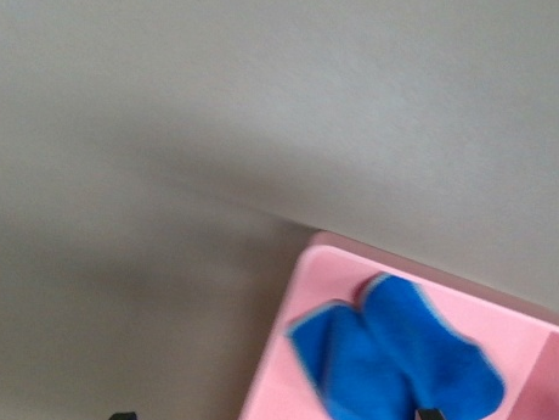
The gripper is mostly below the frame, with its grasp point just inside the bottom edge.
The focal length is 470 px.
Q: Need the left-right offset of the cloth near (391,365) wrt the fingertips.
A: right 75 millimeters
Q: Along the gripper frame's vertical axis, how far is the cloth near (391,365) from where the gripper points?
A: down 54 millimeters
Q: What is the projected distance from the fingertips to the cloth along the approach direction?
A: 188 millimeters
